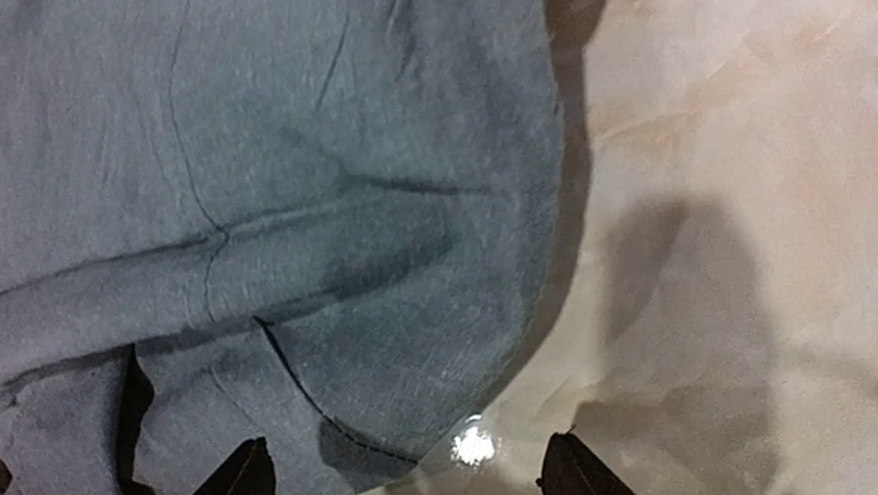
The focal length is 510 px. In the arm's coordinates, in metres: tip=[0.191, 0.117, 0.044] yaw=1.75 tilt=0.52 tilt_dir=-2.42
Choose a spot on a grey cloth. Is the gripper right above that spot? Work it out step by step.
Grey cloth: at (242, 138)
Spot straight below the gripper: (437, 418)
Error right in the picture ≈ -0.057 m
Error up in the picture ≈ 0.072 m
Picture right, in the arm's axes = (cos(yaw), sin(yaw)) = (cos(1.75), sin(1.75)) = (-0.178, 0.984)
Picture up, in the arm's axes = (-sin(yaw), cos(yaw)) = (-0.984, -0.178)
Move = error right × picture right + error up × picture up = -0.057 × (-0.178, 0.984) + 0.072 × (-0.984, -0.178) = (-0.061, -0.069) m
Target = tip + move = (0.191, 0.117) + (-0.061, -0.069) = (0.130, 0.048) m
Length of the move = √((-0.061)² + (-0.069)²) = 0.092 m
Lined up (within 0.02 m)? 0.092 ≥ 0.02, so no
